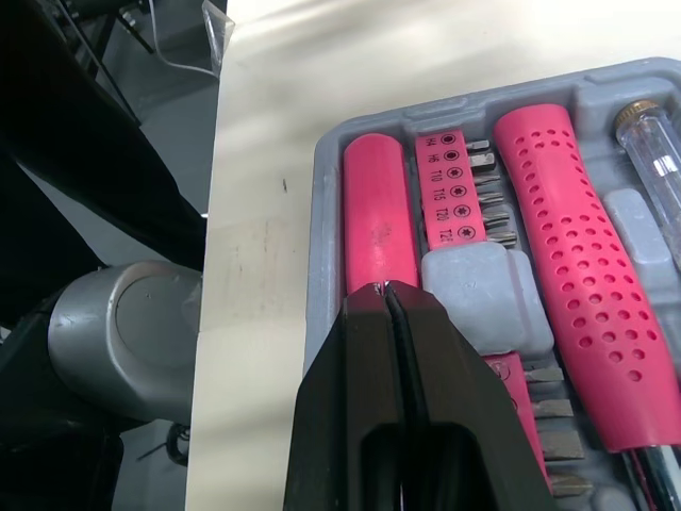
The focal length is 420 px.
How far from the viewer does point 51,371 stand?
24.7cm

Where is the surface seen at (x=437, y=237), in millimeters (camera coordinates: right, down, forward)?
(30, -6, 129)

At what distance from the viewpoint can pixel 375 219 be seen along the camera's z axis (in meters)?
0.13

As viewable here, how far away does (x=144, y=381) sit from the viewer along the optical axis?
0.25 meters

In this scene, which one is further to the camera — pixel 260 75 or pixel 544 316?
pixel 260 75

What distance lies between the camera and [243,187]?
0.617 ft

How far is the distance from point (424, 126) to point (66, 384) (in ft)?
0.81

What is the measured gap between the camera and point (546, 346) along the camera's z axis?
10.7cm

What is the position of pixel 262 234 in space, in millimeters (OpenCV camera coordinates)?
(-32, -10, 172)

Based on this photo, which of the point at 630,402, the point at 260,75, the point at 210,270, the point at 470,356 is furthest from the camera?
the point at 260,75

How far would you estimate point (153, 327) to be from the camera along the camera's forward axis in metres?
0.27

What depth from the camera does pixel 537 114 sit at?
141mm

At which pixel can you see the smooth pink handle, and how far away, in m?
(378, 233), 0.126 m

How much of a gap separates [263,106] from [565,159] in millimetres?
145

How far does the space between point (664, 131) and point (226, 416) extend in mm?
168

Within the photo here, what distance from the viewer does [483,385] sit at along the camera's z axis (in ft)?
0.21

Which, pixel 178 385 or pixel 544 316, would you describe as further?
pixel 178 385

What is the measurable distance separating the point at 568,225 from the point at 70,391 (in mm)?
274
